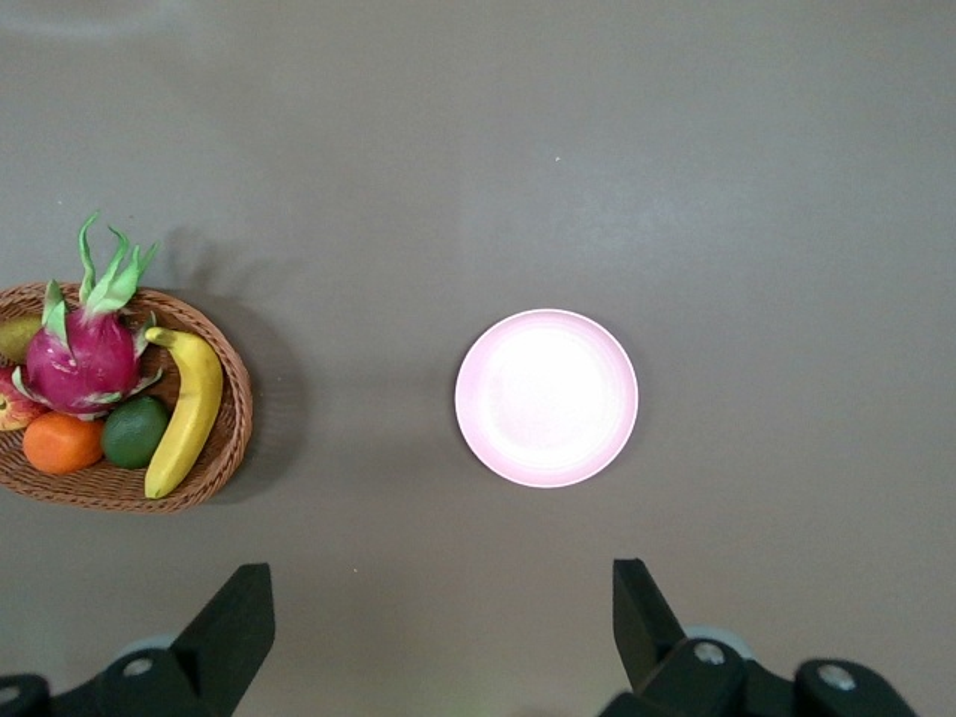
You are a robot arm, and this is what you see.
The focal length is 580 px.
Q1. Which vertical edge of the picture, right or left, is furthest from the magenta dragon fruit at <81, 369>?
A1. Right

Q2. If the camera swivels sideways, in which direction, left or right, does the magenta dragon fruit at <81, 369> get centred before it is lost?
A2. Left

